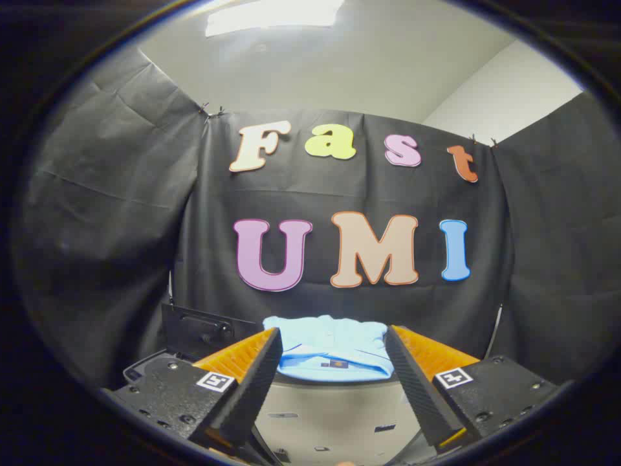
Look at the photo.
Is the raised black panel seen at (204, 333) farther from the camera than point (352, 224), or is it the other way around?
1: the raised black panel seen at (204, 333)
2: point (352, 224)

2

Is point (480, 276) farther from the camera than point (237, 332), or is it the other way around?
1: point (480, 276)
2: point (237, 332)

1

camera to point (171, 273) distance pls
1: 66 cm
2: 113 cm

1

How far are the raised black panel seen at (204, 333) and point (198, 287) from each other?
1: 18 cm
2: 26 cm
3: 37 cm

2

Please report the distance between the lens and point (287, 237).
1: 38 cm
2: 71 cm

2

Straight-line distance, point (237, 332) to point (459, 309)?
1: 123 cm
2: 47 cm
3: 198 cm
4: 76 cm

4

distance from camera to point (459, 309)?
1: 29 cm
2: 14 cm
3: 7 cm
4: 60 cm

4

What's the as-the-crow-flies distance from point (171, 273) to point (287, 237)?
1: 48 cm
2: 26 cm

1

